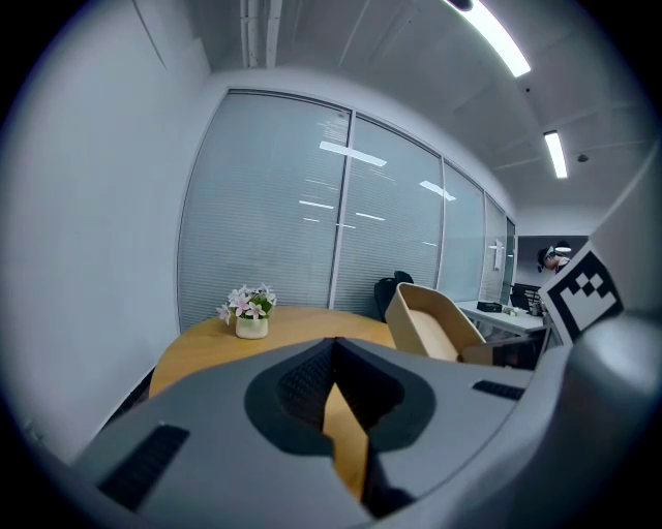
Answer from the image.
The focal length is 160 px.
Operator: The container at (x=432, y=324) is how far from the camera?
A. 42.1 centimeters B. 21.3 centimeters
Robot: B.
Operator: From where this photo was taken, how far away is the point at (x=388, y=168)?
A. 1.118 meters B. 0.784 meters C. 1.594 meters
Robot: A.
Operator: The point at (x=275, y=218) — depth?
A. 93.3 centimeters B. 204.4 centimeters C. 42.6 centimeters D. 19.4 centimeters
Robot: A.
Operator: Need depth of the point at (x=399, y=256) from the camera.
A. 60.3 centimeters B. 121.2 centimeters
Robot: B.
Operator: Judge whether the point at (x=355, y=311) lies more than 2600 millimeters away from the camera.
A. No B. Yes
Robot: A.
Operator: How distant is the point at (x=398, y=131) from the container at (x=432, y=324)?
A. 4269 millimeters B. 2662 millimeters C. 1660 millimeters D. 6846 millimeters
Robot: C.
